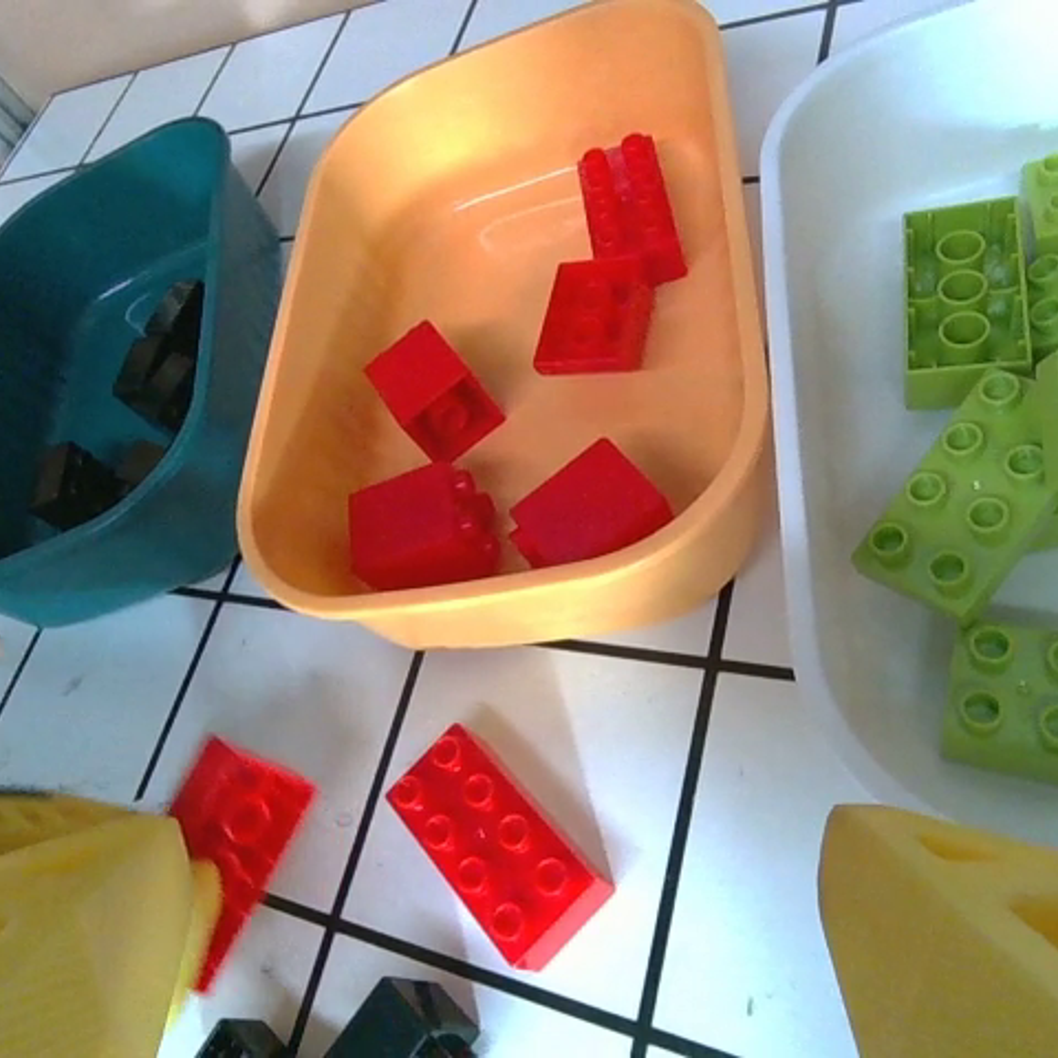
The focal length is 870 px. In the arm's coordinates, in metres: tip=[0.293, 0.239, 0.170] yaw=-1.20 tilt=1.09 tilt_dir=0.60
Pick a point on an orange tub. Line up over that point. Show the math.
Orange tub: pixel (444, 208)
Where the gripper would land: (756, 997)
Gap right in the picture ≈ -0.077 m
Gap up in the picture ≈ 0.316 m
Picture right, in the arm's axes = (cos(yaw), sin(yaw)) = (cos(-1.20), sin(-1.20)) = (0.362, -0.932)
Picture up, in the arm's axes = (-sin(yaw), cos(yaw)) = (0.932, 0.362)
Move = gap right × picture right + gap up × picture up = -0.077 × (0.362, -0.932) + 0.316 × (0.932, 0.362) = (0.267, 0.186) m
New position = tip + move = (0.293, 0.239) + (0.267, 0.186) = (0.560, 0.425) m
Length of the move = √(0.267² + 0.186²) = 0.325 m
Already lined up (within 0.02 m)? 0.325 ≥ 0.02, so no
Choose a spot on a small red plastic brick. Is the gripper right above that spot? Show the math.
Small red plastic brick: pixel (512, 869)
Where the gripper would land: (756, 997)
Gap right in the picture ≈ -0.054 m
Gap up in the picture ≈ 0.032 m
Picture right, in the arm's axes = (cos(yaw), sin(yaw)) = (cos(-1.20), sin(-1.20)) = (0.362, -0.932)
Picture up, in the arm's axes = (-sin(yaw), cos(yaw)) = (0.932, 0.362)
Move = gap right × picture right + gap up × picture up = -0.054 × (0.362, -0.932) + 0.032 × (0.932, 0.362) = (0.010, 0.062) m
New position = tip + move = (0.293, 0.239) + (0.010, 0.062) = (0.303, 0.301) m
Length of the move = √(0.010² + 0.062²) = 0.063 m
Lined up (within 0.02 m)? 0.063 ≥ 0.02, so no
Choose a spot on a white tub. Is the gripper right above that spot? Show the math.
White tub: pixel (929, 115)
Where the gripper would land: (756, 997)
Gap right in the picture ≈ 0.105 m
Gap up in the picture ≈ 0.239 m
Picture right, in the arm's axes = (cos(yaw), sin(yaw)) = (cos(-1.20), sin(-1.20)) = (0.362, -0.932)
Picture up, in the arm's axes = (-sin(yaw), cos(yaw)) = (0.932, 0.362)
Move = gap right × picture right + gap up × picture up = 0.105 × (0.362, -0.932) + 0.239 × (0.932, 0.362) = (0.261, -0.011) m
New position = tip + move = (0.293, 0.239) + (0.261, -0.011) = (0.554, 0.228) m
Length of the move = √(0.261² + (-0.011)²) = 0.261 m
Lined up (within 0.02 m)? 0.261 ≥ 0.02, so no
